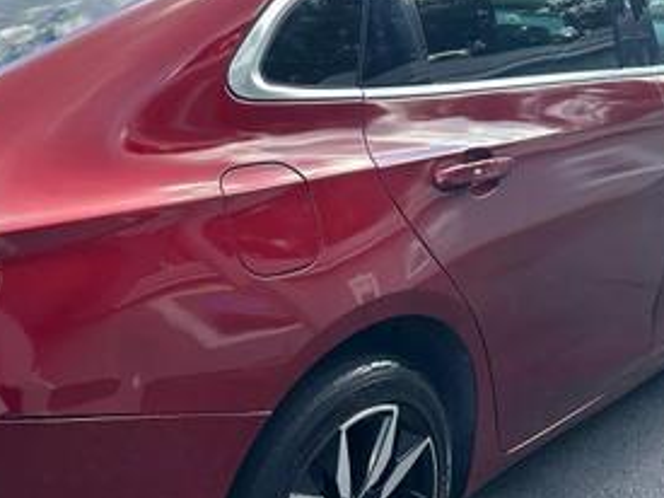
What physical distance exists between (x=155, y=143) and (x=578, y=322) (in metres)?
1.45

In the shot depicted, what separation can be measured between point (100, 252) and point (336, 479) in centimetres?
81

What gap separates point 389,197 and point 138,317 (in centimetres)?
68

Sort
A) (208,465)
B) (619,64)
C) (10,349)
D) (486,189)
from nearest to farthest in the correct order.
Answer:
1. (10,349)
2. (208,465)
3. (486,189)
4. (619,64)

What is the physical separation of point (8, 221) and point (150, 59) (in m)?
0.47

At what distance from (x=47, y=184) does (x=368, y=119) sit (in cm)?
78

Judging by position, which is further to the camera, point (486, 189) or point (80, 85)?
point (486, 189)

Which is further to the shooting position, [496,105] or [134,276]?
[496,105]

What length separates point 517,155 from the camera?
2.77 m

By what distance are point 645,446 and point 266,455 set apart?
2038mm

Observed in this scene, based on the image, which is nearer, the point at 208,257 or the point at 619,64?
the point at 208,257

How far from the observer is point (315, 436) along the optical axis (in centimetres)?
227

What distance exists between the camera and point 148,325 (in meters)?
1.90

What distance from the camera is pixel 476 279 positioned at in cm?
264

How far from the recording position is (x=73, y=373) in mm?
1807

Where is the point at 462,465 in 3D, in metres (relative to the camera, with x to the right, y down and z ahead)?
(0.30, 0.50, 2.89)

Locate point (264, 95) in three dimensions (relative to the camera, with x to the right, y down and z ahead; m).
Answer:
(-0.12, -0.28, 2.23)

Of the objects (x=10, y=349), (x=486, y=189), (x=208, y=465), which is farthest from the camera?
(x=486, y=189)

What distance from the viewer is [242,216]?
2.07m

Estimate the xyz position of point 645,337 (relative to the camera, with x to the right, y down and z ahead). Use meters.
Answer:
(0.85, 0.24, 3.48)

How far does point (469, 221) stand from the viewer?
8.55ft

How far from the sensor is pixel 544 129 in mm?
2875

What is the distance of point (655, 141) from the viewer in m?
3.32
